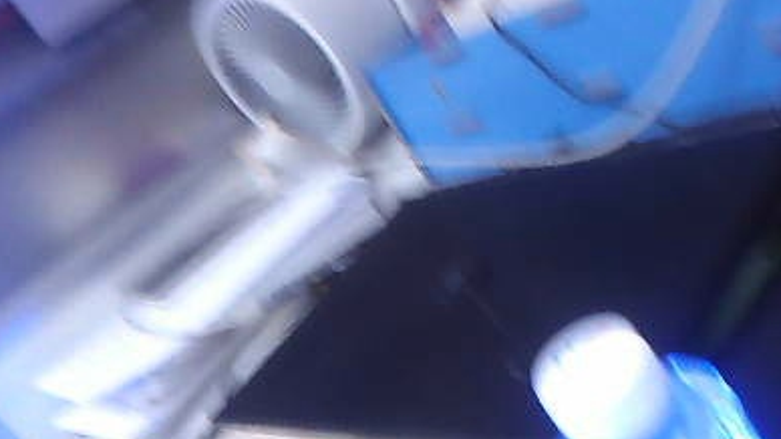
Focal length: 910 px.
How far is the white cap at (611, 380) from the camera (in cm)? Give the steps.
Actual size ≈ 3.1 cm
Endpoints: (556, 422), (651, 351)
Apparent size = √((651 − 556)² + (422 − 351)²) = 119 px
Depth = focal length × actual size ÷ apparent size = 910 × 3.1 ÷ 119 = 23.7 cm
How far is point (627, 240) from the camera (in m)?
0.48
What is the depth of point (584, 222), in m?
0.53
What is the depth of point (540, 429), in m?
0.40
